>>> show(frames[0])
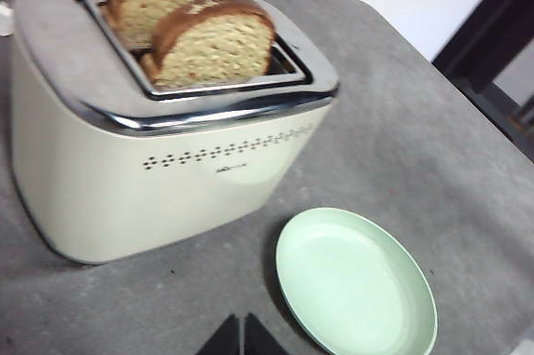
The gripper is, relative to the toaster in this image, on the right.
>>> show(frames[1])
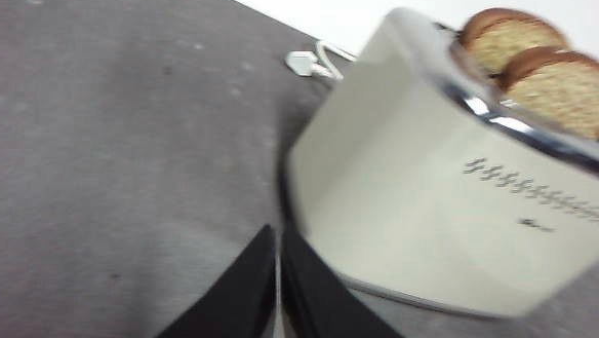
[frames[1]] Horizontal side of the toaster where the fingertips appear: left
